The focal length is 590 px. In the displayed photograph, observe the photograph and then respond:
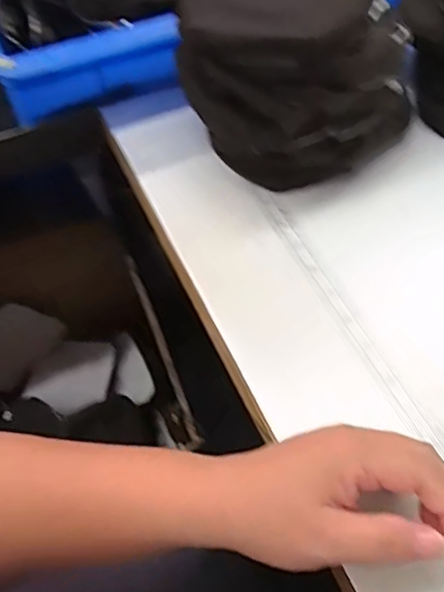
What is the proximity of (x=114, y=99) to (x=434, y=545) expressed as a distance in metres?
0.484

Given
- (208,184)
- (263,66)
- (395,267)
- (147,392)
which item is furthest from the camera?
(147,392)

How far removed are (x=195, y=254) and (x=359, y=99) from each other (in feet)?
0.577

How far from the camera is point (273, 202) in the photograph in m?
0.499

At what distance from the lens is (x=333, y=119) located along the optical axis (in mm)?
439

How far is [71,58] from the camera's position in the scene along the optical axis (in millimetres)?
492

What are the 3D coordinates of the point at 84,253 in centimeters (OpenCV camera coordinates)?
(-18.0, -5.8, 80.2)

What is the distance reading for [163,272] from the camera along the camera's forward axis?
0.950 meters

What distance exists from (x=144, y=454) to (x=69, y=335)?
1.857 feet

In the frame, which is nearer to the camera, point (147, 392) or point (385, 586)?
point (385, 586)

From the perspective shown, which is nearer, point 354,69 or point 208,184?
point 354,69

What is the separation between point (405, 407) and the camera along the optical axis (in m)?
0.402

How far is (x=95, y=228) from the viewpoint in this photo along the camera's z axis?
0.777 m

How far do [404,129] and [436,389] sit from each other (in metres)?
0.246

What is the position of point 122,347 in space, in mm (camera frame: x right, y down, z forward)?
(-144, 74, 899)

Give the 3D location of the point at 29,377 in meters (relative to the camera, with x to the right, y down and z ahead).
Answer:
(-0.272, 0.114, 0.890)

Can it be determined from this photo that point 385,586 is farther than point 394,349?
No

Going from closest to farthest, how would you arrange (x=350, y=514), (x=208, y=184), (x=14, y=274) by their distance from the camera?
(x=350, y=514) < (x=208, y=184) < (x=14, y=274)

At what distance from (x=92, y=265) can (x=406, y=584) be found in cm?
59.8

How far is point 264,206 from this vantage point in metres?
0.496

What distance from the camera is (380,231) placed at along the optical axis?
1.544 ft

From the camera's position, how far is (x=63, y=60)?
19.33 inches
